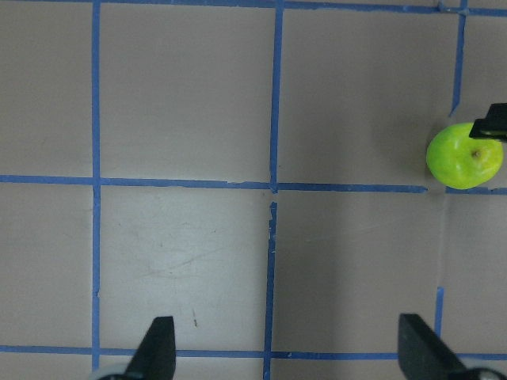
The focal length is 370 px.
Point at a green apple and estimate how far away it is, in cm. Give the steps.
Position in the image: (462, 161)
Endpoints: (434, 137), (492, 176)
Span in the image = √((492 − 434)² + (176 − 137)²) = 70 px
Real span ≈ 8.1 cm
Distance = focal length × real span / span in the image = 370 × 8.1 / 70 = 42.8 cm
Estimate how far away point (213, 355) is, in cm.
51.9
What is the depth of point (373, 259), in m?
0.511
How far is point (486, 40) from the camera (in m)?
0.489
